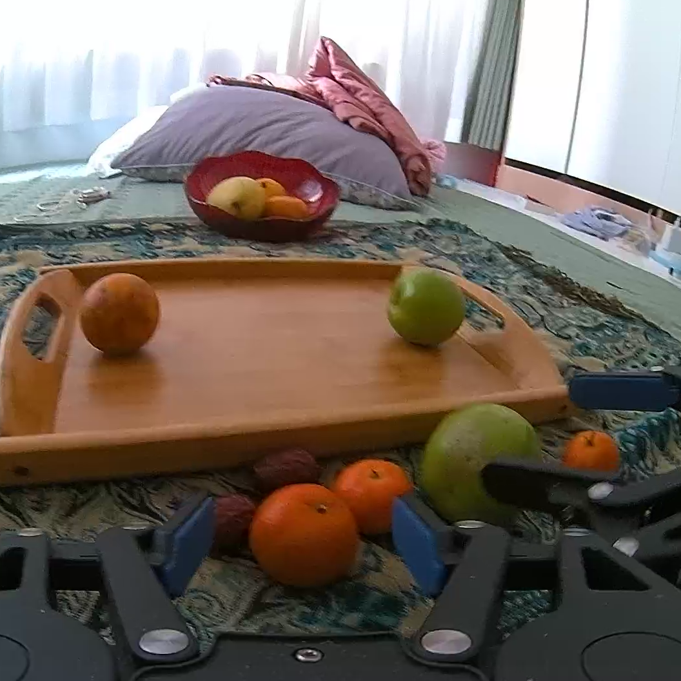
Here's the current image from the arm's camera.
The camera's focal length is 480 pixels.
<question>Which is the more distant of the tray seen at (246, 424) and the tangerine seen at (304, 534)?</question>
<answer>I think the tray.</answer>
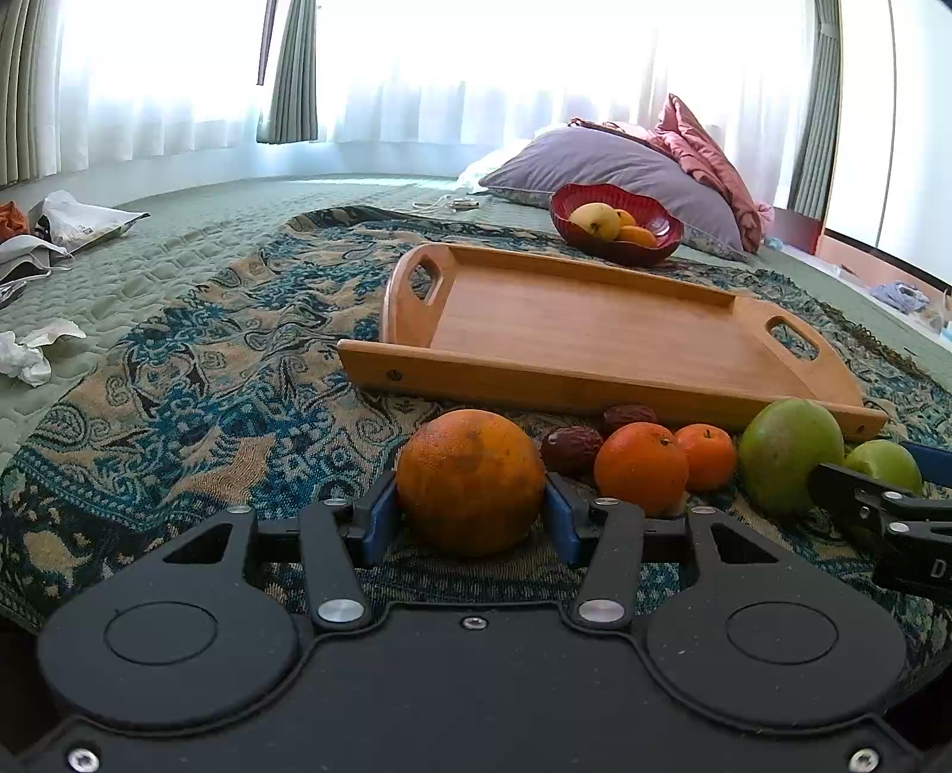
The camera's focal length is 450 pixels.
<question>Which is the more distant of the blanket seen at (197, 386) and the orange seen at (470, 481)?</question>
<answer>I think the blanket.</answer>
